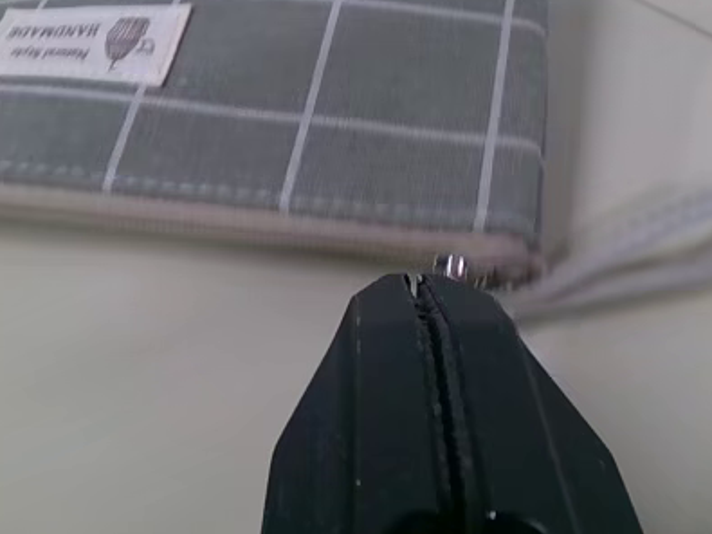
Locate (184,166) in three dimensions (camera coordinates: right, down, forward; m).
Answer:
(-0.034, -0.020, 0.141)

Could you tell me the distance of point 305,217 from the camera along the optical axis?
132 millimetres

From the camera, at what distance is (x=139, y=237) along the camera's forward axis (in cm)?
15.2

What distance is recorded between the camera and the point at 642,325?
0.127m

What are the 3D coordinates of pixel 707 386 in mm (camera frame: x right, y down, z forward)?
(59, 20, 119)

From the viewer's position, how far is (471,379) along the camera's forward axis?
0.067 m

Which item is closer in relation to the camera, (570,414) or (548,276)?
(570,414)

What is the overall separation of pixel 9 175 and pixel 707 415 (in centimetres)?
14.0

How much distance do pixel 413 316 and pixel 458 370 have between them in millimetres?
11

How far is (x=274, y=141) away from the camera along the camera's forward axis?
0.461 feet

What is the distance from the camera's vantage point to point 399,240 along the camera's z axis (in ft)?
0.422

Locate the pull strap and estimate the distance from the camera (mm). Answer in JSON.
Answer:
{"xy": [676, 235], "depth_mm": 138}

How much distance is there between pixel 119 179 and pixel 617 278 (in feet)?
0.323

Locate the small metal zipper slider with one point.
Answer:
(453, 266)

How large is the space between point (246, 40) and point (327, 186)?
0.045m

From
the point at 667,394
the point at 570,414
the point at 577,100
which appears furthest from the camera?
the point at 577,100

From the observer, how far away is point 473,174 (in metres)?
0.132

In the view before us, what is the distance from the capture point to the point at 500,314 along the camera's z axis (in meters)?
0.078
